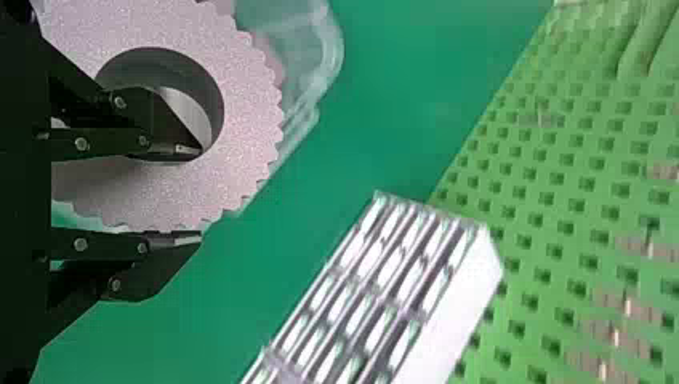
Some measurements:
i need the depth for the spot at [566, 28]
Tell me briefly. Roughly 35.4 in.
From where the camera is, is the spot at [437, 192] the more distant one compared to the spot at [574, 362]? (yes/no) yes
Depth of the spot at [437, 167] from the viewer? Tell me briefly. Depth: 30.8 in.
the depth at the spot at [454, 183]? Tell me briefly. It's about 30.5 in away.
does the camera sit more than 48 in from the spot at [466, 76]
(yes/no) no
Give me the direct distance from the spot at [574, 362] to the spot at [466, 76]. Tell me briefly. approx 23.1 in
